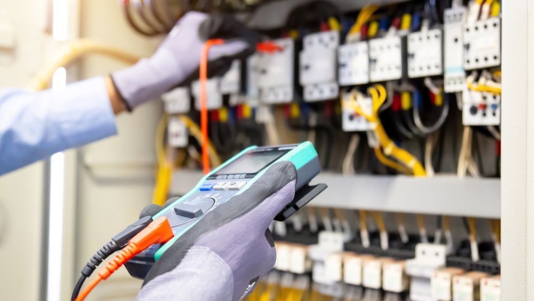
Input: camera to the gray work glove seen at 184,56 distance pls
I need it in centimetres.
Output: About 91.9 centimeters
